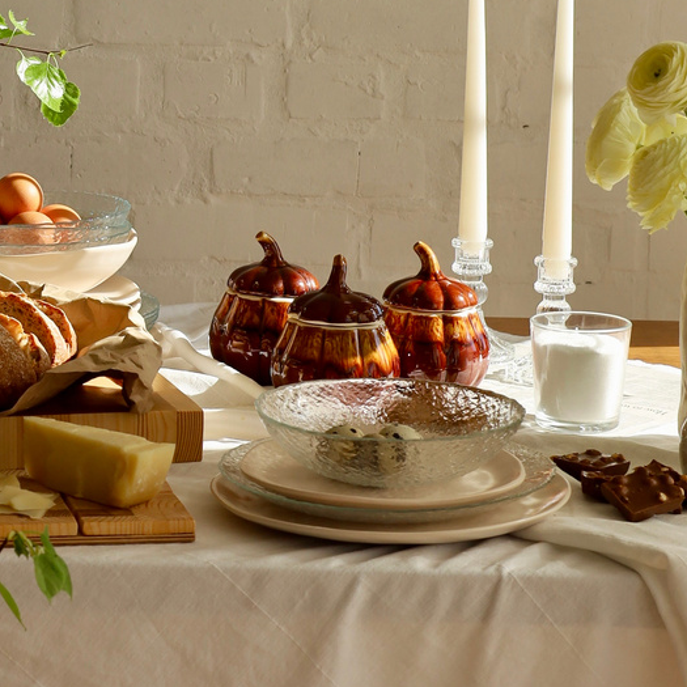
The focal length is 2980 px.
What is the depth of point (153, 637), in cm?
210.3
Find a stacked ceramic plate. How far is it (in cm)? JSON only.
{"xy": [389, 465], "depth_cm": 216.6}
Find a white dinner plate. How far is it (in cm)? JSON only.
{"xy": [385, 537], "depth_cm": 213.3}
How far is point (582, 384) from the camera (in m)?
2.393
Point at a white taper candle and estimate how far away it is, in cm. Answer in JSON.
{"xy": [475, 81], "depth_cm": 245.8}
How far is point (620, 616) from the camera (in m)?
2.087
